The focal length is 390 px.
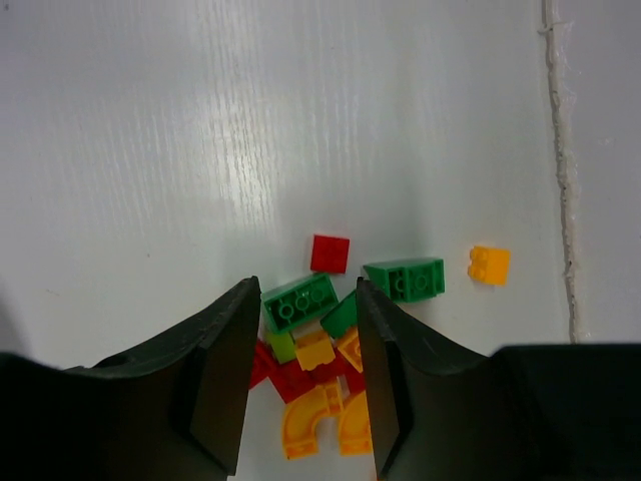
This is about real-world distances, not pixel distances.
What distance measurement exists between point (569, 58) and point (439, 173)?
0.079 meters

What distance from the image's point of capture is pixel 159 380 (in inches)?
2.45

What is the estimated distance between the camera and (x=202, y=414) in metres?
0.083

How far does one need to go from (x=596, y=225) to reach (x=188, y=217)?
19.1cm

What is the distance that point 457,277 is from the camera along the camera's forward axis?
18.7 centimetres

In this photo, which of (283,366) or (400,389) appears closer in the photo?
(400,389)

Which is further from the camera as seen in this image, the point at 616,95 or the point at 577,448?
the point at 616,95

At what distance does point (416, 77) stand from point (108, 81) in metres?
0.135

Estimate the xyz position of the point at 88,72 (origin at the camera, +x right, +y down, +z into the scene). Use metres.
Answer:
(-0.101, -0.072, 0.167)

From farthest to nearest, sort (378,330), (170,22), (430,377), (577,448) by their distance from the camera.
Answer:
(170,22)
(378,330)
(430,377)
(577,448)

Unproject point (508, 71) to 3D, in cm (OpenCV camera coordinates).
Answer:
(8.5, -7.8, 18.0)

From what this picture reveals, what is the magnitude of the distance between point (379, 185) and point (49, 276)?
0.154m

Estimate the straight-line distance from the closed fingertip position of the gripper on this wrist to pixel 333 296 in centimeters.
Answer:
3.0

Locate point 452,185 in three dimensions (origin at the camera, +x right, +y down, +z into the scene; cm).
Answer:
(6.0, -2.6, 18.3)

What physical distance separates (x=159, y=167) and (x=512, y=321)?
0.180 meters

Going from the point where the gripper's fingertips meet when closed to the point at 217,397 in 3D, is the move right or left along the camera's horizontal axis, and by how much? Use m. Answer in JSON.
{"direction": "left", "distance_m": 0.019}

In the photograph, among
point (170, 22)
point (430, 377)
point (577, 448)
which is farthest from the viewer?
point (170, 22)

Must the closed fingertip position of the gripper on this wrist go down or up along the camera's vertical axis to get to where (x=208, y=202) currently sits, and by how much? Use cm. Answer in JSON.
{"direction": "up", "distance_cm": 3.6}

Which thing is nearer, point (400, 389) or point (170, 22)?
point (400, 389)

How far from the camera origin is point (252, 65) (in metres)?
0.172

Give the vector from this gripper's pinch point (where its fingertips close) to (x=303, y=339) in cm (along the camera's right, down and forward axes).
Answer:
(-0.3, 2.6, 3.0)

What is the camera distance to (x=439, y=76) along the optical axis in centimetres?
17.8

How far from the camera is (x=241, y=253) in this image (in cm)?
17.9

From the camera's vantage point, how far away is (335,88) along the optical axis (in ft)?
0.575

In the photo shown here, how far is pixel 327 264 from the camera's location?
0.580ft

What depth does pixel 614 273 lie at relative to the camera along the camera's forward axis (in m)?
0.188

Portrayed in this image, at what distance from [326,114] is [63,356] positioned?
162mm
